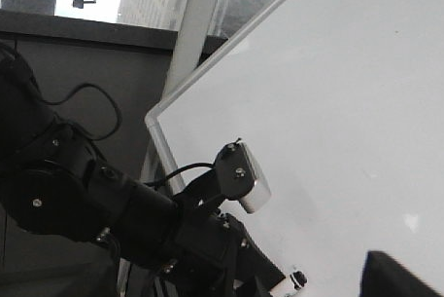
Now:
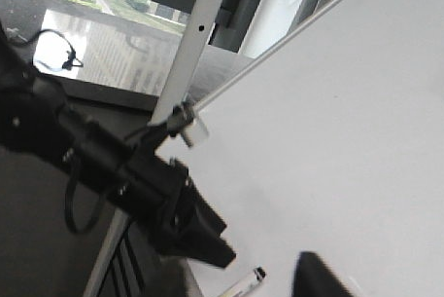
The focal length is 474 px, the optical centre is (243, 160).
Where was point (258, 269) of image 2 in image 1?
[296, 274]
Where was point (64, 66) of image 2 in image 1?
[74, 4]
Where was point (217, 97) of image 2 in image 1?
[245, 38]
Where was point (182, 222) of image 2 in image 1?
moved
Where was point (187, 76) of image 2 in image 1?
[207, 14]
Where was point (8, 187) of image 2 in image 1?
hidden
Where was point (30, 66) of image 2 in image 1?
moved
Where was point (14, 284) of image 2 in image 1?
[54, 235]
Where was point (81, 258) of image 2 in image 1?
hidden
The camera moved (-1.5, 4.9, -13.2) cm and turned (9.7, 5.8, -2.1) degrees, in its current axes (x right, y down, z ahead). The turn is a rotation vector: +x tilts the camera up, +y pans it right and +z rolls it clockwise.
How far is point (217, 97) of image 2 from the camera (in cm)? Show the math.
Same point in image 1: (245, 38)
Lens distortion: small
Corrected for the turn = (245, 38) rotated by (-9.7, -5.8, 2.1) degrees = (200, 120)
Parallax in y = 120 − 97 = 23 px
Pixels from centre = 120 − 160 = -40 px
Depth = (focal length × move down − pixels from centre × move ahead) ÷ parallax = (474 × 4.9 − (-40) × (-13.2)) ÷ 23 = (2322.6 − 528) ÷ 23 = 1794.6 ÷ 23 = 78.0 cm
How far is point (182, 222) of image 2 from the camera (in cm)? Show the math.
Same point in image 1: it moved, so can't triangulate
Depth by eye ≈ 44.3 cm
